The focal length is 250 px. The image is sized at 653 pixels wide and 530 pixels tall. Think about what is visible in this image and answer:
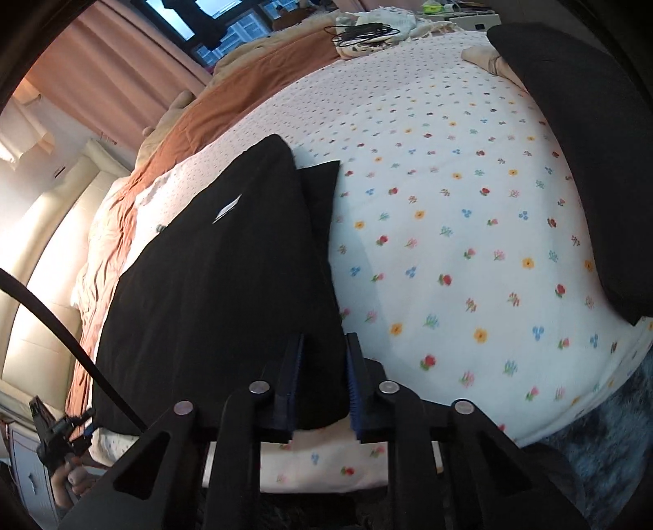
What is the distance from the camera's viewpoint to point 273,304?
0.462 ft

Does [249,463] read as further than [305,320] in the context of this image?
No

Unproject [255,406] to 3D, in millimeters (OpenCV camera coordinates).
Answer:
(-20, 40, 68)

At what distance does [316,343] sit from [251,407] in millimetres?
53

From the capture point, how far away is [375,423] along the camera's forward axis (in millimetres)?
65

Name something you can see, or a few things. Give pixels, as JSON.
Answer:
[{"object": "cream headboard", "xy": [44, 265]}, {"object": "sheet", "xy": [449, 203]}, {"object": "cream cloth", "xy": [394, 22]}]

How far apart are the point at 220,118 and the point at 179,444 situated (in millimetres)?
921

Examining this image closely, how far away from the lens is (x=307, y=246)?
153 millimetres

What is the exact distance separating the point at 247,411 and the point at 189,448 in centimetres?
2.2

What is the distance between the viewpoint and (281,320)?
0.435 ft

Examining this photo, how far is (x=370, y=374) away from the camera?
0.086 m

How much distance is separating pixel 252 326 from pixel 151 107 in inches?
82.26

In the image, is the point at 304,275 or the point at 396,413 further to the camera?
the point at 304,275

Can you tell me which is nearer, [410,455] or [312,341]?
[410,455]

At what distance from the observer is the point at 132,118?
1.234m

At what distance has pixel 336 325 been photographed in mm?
118

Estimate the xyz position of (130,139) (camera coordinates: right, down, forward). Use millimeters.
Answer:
(-1527, -1083, 1353)

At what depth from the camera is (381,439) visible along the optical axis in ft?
0.212
